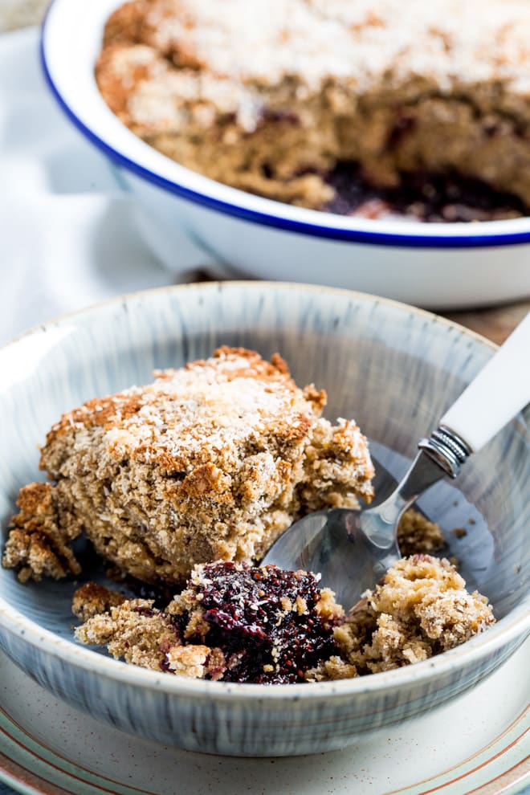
Between the dark purple fruit filling at (263,622) and point (430,330), how much farther out is the latter? Report lengths in millimetres.

79 mm

what is distance between the metal ferrule on handle at (446,450) and the dark purple fruit filling at (263,622)
Report lengths in millimetres.

83 mm

Depth estimate for the metal ferrule on handle at (446,450), please. Report lengths in millimetres.

427 mm

Can you tell if point (444,597) is more than 960 mm away from the camera?

no

